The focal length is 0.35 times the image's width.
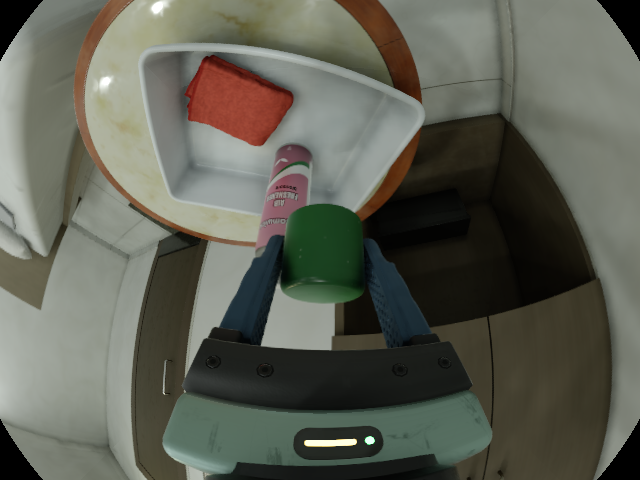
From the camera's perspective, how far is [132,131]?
0.237 m

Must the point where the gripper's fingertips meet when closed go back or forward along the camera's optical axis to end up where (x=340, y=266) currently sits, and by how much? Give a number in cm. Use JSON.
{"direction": "back", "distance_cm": 4.7}

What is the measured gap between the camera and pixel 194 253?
1.336 meters

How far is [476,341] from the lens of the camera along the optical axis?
38.1cm

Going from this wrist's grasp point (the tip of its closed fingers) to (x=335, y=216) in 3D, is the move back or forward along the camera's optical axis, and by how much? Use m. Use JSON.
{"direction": "back", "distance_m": 0.032}

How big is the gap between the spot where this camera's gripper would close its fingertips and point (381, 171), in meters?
0.134

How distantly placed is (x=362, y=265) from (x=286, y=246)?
1.95 inches

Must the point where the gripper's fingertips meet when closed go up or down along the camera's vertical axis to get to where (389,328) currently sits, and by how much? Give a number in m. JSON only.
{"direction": "down", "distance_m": 0.034}

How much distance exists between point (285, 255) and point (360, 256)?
0.153 feet

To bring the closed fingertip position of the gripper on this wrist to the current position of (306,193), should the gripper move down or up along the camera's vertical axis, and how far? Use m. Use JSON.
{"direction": "up", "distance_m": 0.060}

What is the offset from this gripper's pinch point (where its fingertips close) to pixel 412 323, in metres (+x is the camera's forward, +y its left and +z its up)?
(-0.087, -0.036, -0.030)

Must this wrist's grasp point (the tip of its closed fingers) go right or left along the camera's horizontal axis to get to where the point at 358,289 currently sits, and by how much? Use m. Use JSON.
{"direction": "right", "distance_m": 0.021}

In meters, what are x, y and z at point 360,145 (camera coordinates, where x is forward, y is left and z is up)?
(0.284, -0.056, 0.131)

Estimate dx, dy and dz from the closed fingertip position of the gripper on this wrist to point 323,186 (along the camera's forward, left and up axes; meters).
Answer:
(0.198, -0.004, 0.096)

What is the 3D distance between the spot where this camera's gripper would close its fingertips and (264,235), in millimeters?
77

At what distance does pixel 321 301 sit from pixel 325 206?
6.7cm

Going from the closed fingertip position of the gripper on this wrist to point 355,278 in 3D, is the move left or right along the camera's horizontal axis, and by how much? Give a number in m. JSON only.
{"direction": "right", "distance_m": 0.018}

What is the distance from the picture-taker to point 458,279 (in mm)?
953

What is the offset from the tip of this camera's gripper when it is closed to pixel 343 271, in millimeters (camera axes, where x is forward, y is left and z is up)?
(-48, -11, -12)

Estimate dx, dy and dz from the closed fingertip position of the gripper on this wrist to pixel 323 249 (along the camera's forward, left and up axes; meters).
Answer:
(-0.044, 0.000, 0.000)
